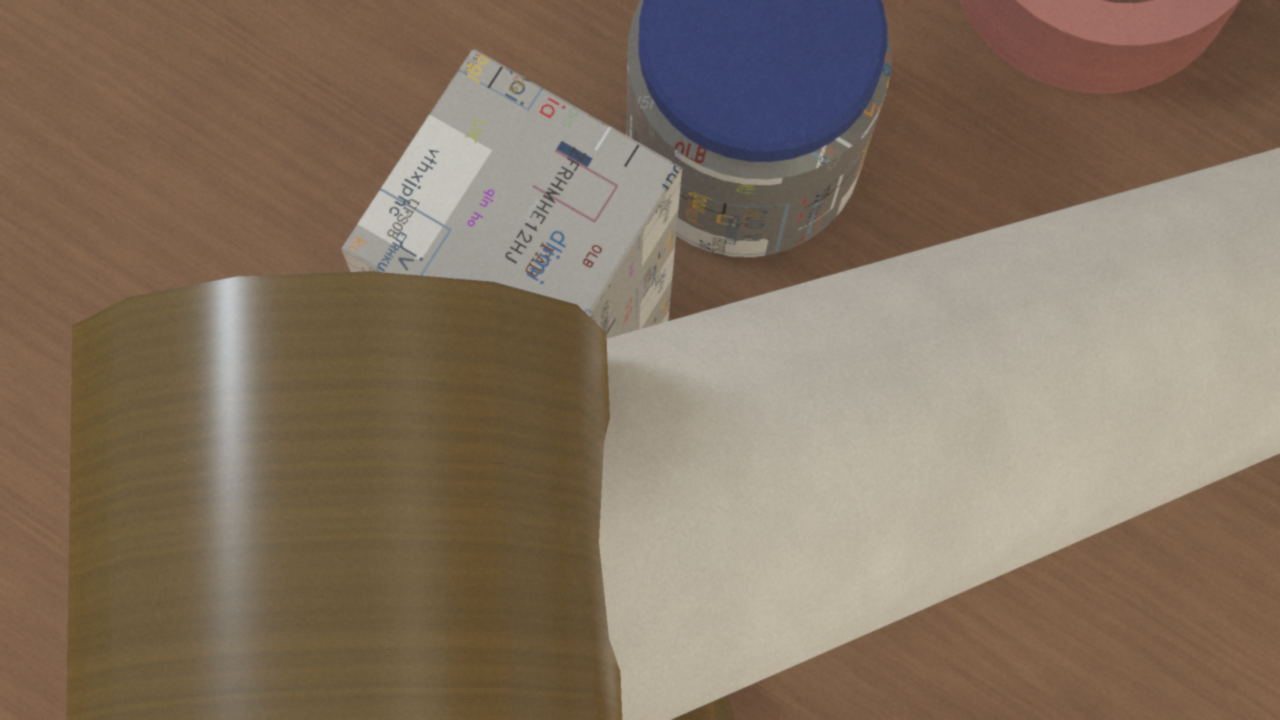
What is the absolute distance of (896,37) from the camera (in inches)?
33.12

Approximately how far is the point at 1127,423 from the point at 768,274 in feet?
1.094

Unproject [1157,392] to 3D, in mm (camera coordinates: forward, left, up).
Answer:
(502, -114, -7)

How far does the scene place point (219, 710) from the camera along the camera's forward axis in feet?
1.170

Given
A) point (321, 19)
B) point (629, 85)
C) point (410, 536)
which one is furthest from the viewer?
point (321, 19)

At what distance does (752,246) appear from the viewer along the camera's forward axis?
0.802 meters

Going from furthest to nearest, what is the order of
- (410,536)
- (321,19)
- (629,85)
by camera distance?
1. (321,19)
2. (629,85)
3. (410,536)

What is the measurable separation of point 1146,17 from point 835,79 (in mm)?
142

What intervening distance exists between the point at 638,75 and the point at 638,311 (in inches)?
3.07

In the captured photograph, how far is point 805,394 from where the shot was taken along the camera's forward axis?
17.30 inches

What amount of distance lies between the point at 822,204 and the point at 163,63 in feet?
0.818

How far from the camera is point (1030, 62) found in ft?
2.715

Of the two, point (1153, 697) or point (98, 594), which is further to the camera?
point (1153, 697)

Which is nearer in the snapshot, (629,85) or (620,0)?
(629,85)

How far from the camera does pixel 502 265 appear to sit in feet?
2.066

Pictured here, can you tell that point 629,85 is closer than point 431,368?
No

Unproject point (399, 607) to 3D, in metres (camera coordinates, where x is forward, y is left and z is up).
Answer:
(0.361, 0.038, -0.039)

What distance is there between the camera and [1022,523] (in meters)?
0.479

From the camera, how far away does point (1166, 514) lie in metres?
0.800

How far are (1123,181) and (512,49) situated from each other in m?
0.228

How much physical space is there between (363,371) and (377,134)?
18.61 inches

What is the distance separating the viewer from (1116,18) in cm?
79.2

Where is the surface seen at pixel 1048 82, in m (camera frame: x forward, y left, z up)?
(0.836, -0.149, 0.101)
